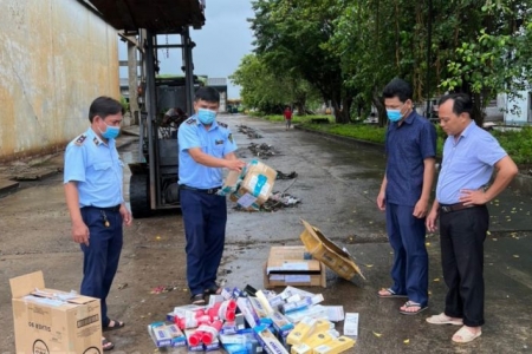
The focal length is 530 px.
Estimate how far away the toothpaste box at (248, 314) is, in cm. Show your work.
Edge pixels: (239, 297), (255, 326)
Actual span ≈ 24.7 cm
Span in pixels = sqrt((255 - 239)^2 + (326 - 297)^2) = 33 px
Distance = focal length * actual span / span in pixels = 530 * 24.7 / 33 = 396.7 cm
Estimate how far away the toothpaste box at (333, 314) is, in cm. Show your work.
Edge pixels: (325, 312), (344, 312)
Actual span ≈ 15.5 cm
Span in pixels = 344 - 325 = 19 px
Distance = focal length * actual span / span in pixels = 530 * 15.5 / 19 = 432.4 cm
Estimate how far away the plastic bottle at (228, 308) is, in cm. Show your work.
Edge pixels: (229, 299), (229, 321)
Actual span ≈ 16.5 cm
Span in pixels = 321 - 299 = 22 px
Distance = focal length * actual span / span in pixels = 530 * 16.5 / 22 = 397.5 cm
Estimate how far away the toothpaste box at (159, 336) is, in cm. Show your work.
Edge pixels: (154, 322), (165, 347)
Actual span ≈ 20.4 cm
Span in pixels = sqrt((165 - 154)^2 + (347 - 322)^2) = 27 px
Distance = focal length * actual span / span in pixels = 530 * 20.4 / 27 = 400.4 cm
